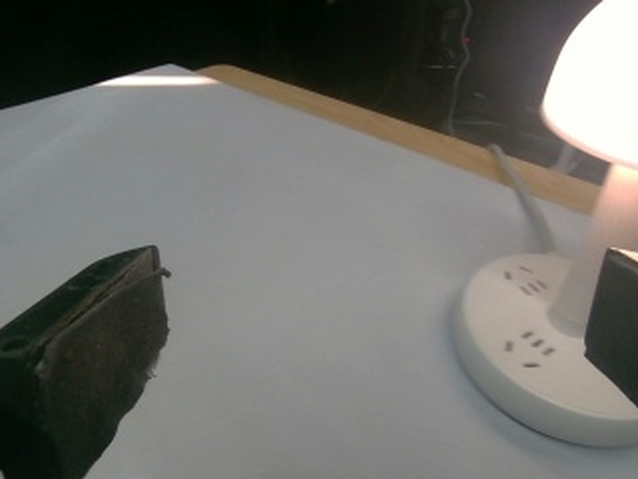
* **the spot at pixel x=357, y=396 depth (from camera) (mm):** 233
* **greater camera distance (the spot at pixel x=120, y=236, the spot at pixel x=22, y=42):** spot at pixel x=22, y=42
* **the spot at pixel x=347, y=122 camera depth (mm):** 543
